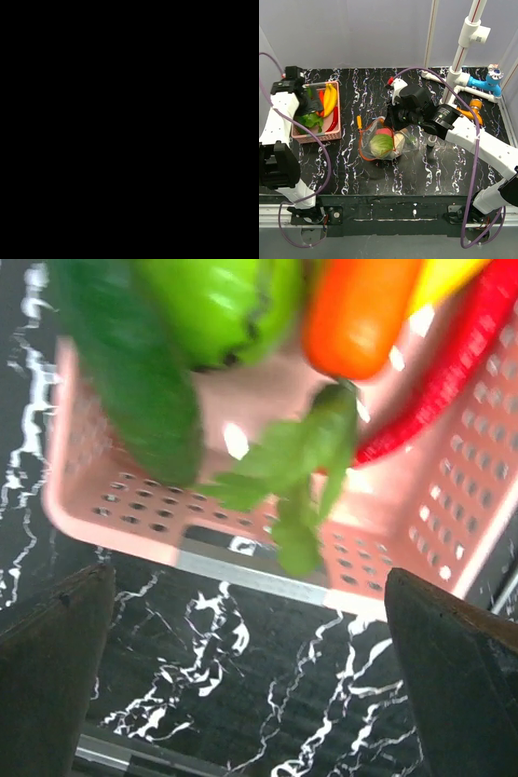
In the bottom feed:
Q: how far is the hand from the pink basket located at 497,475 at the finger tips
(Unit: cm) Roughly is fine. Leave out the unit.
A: 14
